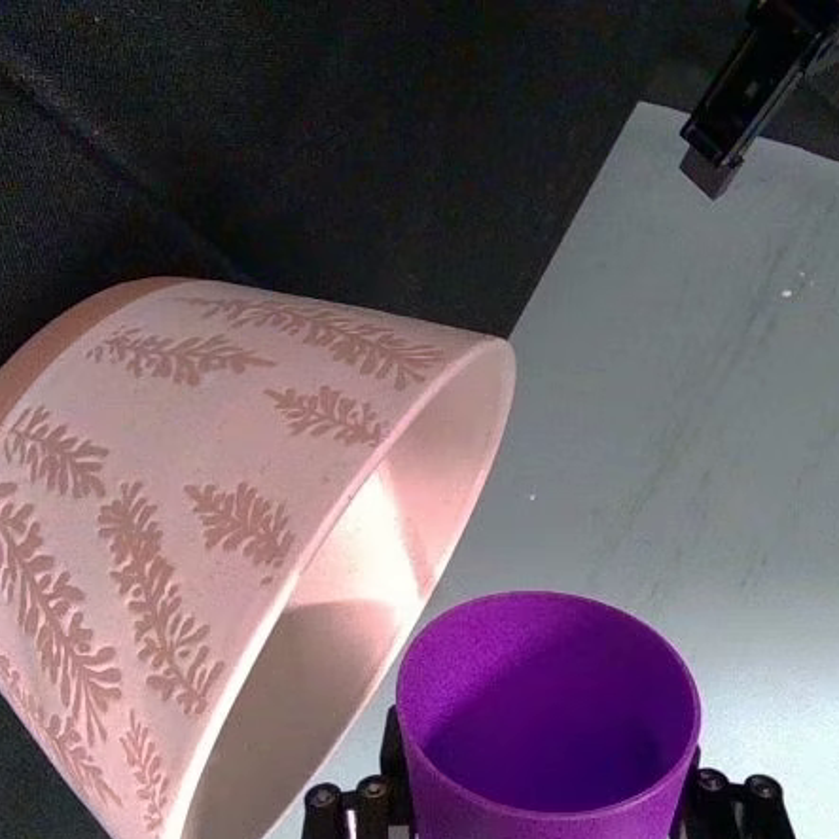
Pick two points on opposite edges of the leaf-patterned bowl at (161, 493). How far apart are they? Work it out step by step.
Real span ≈ 9.9 cm
Edges: (34, 739), (351, 307)
Span in pixels = √((351 − 34)² + (739 − 307)²) = 536 px
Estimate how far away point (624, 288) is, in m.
0.806
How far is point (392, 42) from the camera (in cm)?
20.5
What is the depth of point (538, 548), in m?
0.784
